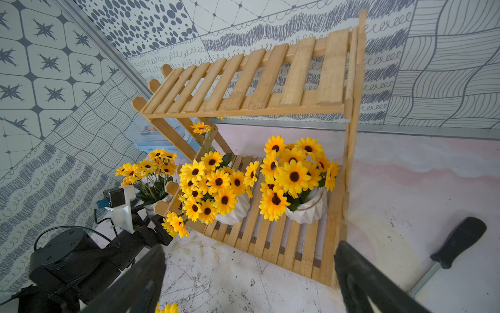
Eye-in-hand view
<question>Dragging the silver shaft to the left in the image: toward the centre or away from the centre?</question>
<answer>toward the centre</answer>
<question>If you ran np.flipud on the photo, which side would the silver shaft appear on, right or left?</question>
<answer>right</answer>
